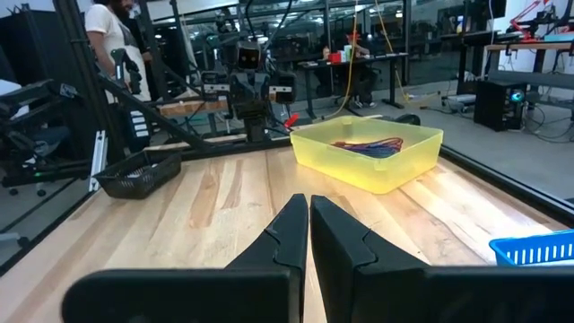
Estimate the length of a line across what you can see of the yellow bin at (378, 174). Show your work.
Real span ≈ 27.5 cm
Edges: (293, 143), (434, 165)
Span in pixels = √((434 - 293)² + (165 - 143)²) = 143 px
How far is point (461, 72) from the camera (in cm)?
390.4
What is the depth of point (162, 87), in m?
1.82
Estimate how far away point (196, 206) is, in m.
0.51
